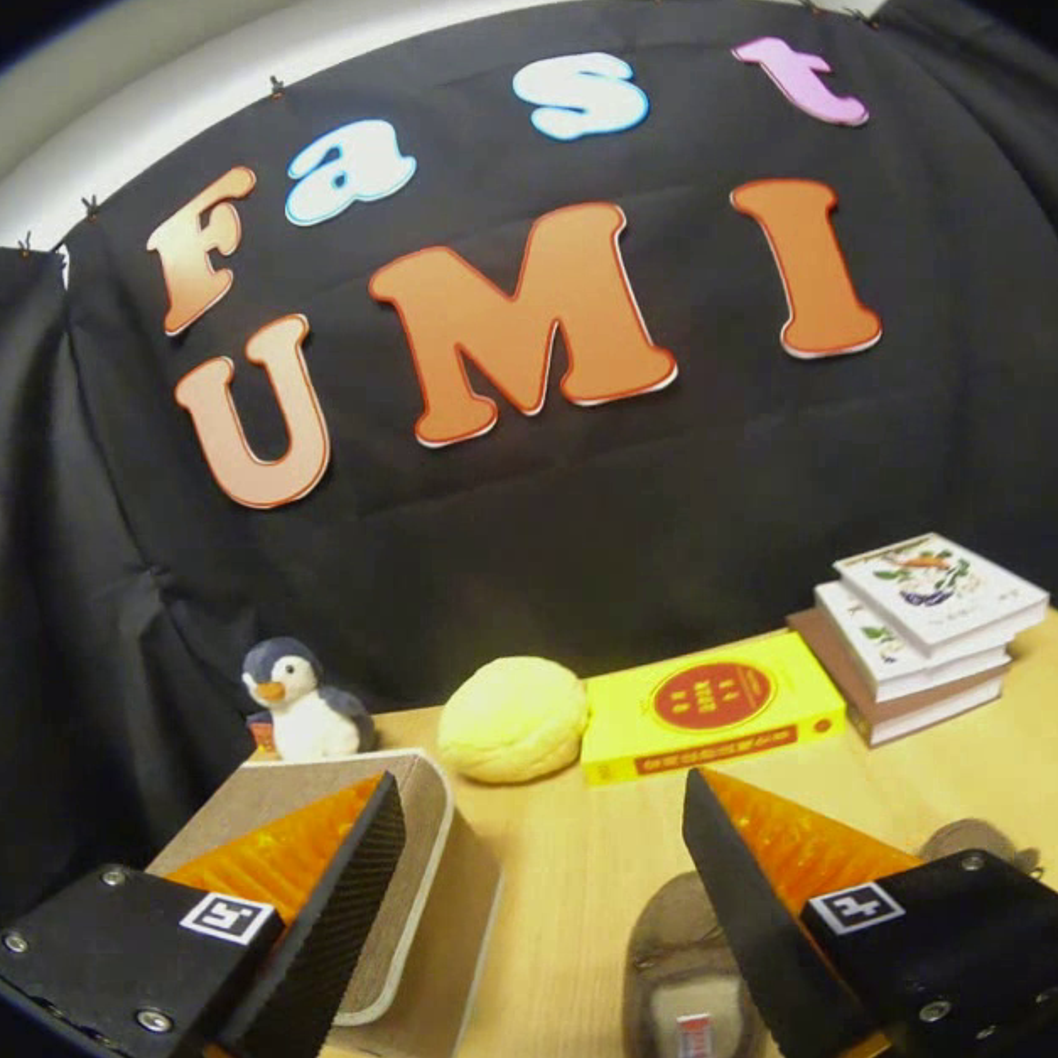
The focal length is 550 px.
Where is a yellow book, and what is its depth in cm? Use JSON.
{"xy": [734, 701], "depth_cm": 54.4}
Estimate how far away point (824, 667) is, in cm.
54.8
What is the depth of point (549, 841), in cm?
45.0
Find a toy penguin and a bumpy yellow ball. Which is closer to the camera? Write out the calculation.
Toy penguin: pixel (321, 717), depth ≈ 63.0 cm
Bumpy yellow ball: pixel (517, 709), depth ≈ 53.7 cm
Comparison: 53.7 < 63.0
Closer: bumpy yellow ball
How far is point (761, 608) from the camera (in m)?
0.776
